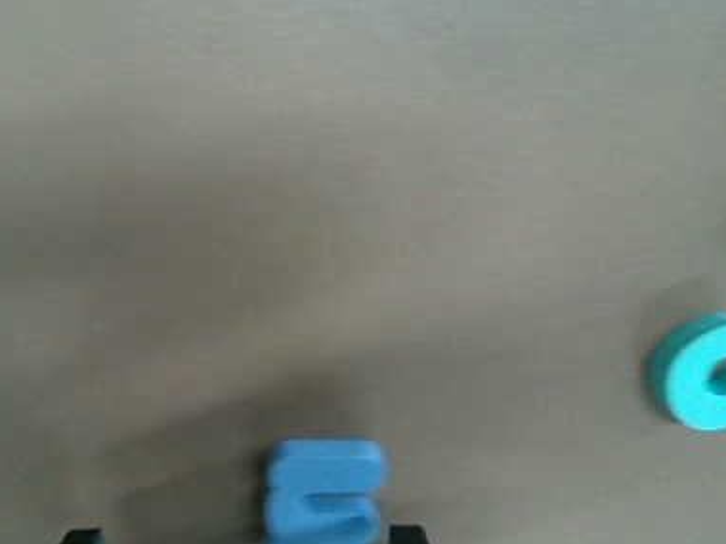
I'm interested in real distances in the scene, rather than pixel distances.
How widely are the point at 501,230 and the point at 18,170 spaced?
94mm

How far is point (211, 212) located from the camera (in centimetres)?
14.1

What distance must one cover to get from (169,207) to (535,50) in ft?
0.248

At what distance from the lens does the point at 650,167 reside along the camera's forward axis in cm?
15.5

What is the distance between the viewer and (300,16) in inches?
5.26

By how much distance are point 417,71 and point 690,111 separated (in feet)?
0.185

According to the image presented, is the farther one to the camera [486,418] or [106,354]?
[486,418]

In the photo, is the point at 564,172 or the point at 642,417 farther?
the point at 642,417

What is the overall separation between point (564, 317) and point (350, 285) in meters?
0.047

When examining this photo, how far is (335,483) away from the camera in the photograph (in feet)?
0.496

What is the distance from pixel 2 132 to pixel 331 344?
7.5 cm

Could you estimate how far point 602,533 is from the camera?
180mm

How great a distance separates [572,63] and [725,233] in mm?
51

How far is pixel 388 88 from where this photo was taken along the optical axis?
0.140 meters

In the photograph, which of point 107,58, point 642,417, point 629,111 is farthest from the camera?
point 642,417

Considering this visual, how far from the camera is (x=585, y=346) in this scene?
16.4cm

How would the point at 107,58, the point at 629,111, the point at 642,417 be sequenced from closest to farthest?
the point at 107,58 → the point at 629,111 → the point at 642,417

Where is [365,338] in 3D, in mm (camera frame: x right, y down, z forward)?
(0, 14, 154)

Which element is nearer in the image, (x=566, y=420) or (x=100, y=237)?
(x=100, y=237)

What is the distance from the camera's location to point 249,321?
14.8 cm

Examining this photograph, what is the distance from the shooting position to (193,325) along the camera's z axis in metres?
0.146

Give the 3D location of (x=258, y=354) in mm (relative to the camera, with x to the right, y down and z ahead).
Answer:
(-22, 17, 151)

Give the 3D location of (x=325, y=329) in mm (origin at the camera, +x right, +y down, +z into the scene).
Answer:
(-8, 12, 152)
